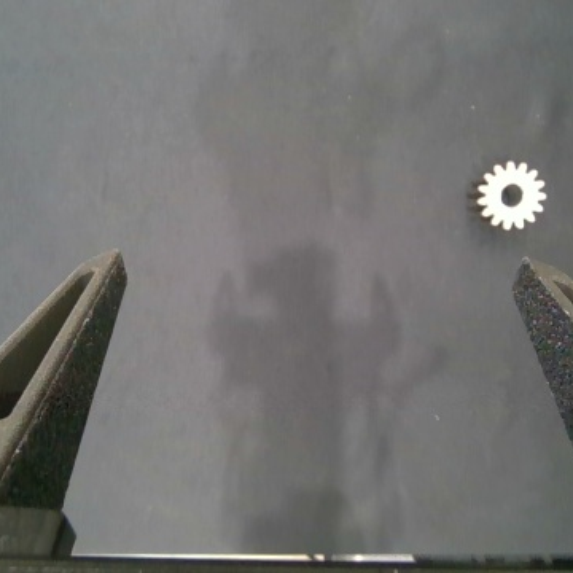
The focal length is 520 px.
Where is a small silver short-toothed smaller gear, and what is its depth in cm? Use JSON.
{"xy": [511, 180], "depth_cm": 32.8}
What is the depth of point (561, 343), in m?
0.10
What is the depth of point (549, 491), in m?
0.37
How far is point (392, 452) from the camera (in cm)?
37.5
